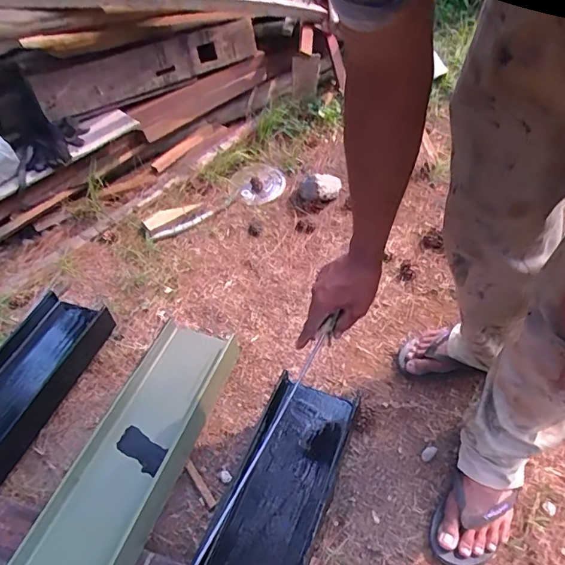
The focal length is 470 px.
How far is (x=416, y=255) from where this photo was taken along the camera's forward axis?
1.210 metres

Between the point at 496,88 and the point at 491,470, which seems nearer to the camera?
the point at 496,88

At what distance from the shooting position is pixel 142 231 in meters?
1.350

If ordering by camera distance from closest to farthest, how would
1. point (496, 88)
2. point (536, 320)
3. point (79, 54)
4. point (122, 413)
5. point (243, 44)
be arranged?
point (496, 88) → point (536, 320) → point (122, 413) → point (79, 54) → point (243, 44)

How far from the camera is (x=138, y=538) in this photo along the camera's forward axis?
0.725m

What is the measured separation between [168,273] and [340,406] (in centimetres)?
61.7

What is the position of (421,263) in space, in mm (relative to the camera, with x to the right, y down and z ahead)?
(354, -50, 1194)

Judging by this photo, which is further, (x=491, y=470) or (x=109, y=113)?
(x=109, y=113)

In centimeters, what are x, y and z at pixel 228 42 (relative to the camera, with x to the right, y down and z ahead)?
(-17.8, -79.9, 155.5)

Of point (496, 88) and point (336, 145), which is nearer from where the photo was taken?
point (496, 88)

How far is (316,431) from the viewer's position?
2.676 ft

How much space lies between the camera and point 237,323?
1120mm

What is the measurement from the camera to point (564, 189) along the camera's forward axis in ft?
2.031

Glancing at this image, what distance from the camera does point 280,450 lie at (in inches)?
31.13

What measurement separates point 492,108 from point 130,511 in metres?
0.792

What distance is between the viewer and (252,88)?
1.726 meters

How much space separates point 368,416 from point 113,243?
855 mm

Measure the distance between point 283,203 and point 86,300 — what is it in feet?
2.055

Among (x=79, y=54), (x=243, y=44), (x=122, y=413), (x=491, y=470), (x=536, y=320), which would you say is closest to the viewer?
(x=536, y=320)

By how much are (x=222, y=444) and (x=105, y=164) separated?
913 mm

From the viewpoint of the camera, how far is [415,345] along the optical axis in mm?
1018

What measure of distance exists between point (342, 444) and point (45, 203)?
1044 millimetres

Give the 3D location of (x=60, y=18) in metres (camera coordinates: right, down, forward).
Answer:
(-0.557, -0.664, 1.175)
